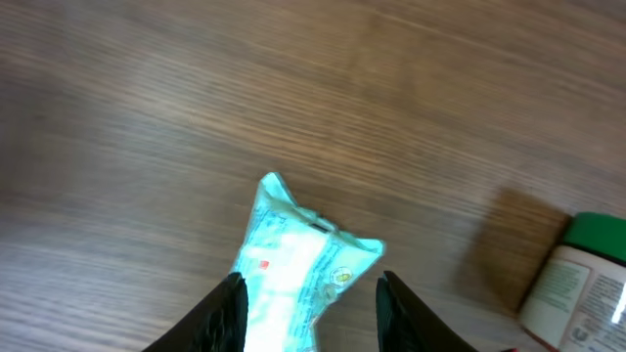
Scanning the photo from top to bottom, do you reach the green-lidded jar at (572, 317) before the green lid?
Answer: No
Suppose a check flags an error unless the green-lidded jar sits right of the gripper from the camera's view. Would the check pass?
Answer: Yes
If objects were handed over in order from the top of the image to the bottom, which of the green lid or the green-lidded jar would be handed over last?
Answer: The green-lidded jar
